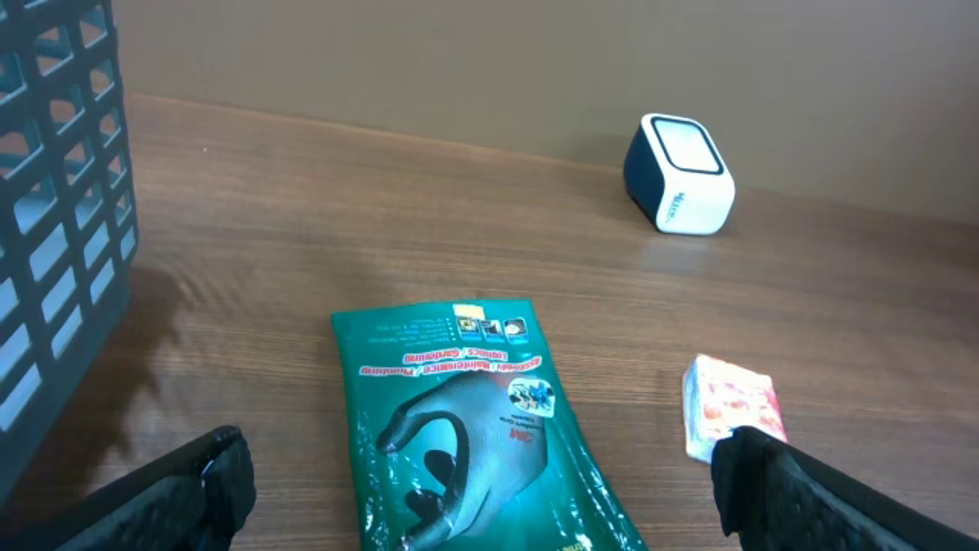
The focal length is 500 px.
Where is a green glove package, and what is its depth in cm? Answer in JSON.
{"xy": [478, 476], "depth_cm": 24.4}
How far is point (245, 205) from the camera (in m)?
0.42
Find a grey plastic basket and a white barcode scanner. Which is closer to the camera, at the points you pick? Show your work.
Grey plastic basket: at (69, 234), depth ≈ 21.3 cm
White barcode scanner: at (678, 176), depth ≈ 50.6 cm
Comparison: 21.3 < 50.6
Answer: grey plastic basket
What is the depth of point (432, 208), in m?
0.47
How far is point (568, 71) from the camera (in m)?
0.57
